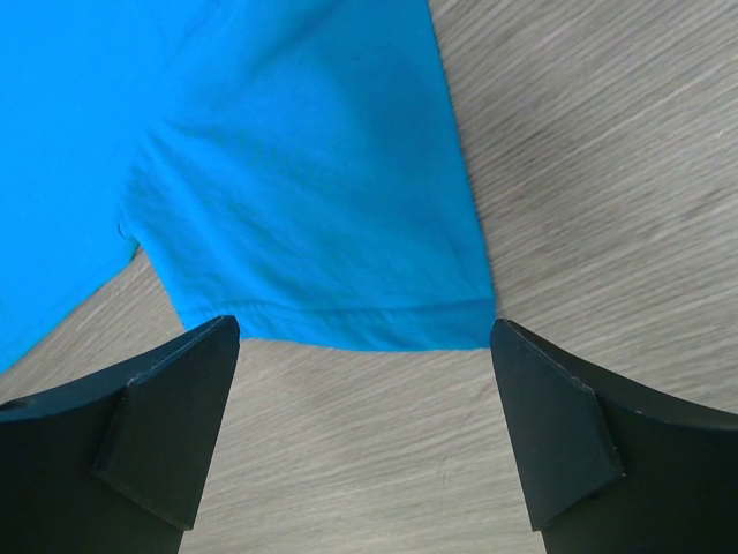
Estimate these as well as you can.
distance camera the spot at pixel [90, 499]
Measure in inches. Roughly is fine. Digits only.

3

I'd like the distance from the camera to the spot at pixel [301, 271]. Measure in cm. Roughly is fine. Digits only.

21

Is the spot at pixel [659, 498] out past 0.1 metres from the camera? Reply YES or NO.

NO

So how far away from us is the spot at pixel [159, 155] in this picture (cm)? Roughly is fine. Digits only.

21

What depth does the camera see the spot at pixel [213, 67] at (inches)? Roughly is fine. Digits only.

7

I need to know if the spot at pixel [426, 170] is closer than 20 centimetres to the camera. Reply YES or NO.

YES

